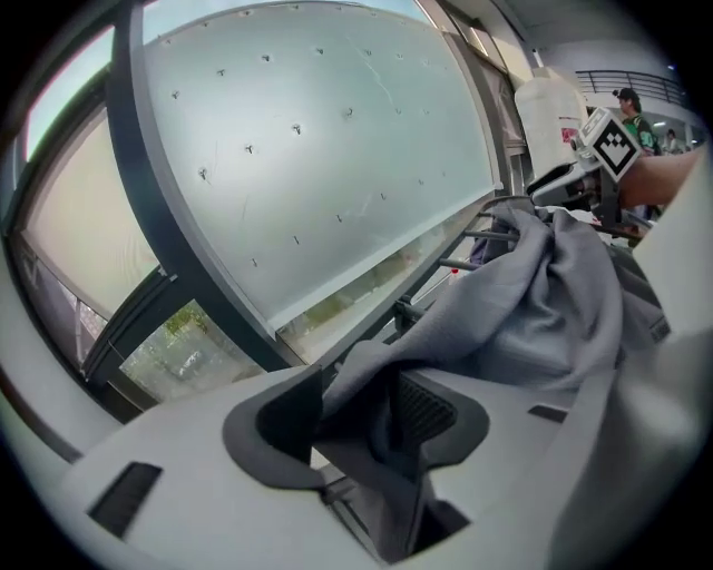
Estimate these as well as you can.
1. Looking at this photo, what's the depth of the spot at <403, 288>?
9.3 in
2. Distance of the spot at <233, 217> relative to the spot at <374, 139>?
22.0 in
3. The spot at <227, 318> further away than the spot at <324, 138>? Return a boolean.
false
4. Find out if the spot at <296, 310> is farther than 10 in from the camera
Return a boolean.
true
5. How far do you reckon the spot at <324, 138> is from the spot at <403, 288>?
22.0 in
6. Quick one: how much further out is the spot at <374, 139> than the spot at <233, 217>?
4.1 in
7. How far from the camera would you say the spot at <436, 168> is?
26.6 in
